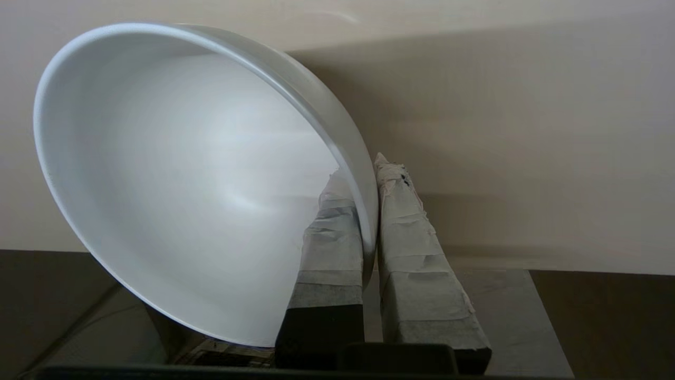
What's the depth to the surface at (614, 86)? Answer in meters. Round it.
roughly 0.14 m
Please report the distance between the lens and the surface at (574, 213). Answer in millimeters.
roughly 171 mm
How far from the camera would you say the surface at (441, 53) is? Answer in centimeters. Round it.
roughly 15 cm
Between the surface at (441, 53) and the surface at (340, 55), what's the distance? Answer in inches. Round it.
roughly 2 in
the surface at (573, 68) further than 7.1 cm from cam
yes
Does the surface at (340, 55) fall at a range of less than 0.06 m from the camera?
no
